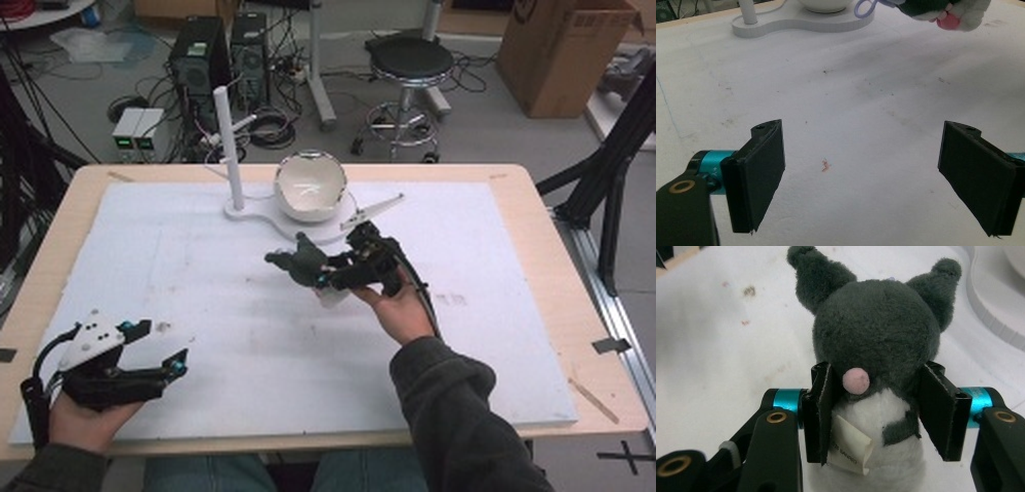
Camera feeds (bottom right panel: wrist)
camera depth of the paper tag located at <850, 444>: 8.3 cm
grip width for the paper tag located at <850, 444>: 1.7 cm
